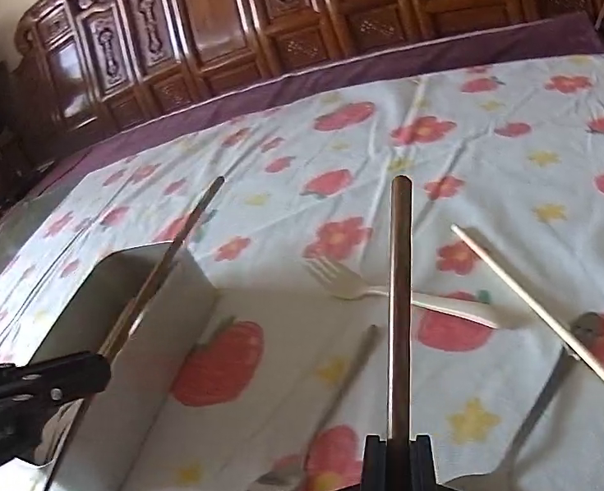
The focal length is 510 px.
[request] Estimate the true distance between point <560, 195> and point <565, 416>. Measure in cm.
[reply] 19.3 centimeters
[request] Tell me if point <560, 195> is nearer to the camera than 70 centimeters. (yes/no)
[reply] yes
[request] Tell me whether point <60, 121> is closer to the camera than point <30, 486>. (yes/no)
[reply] no
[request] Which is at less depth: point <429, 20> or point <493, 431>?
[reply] point <493, 431>
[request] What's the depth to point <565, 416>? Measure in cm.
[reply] 21.2 centimeters
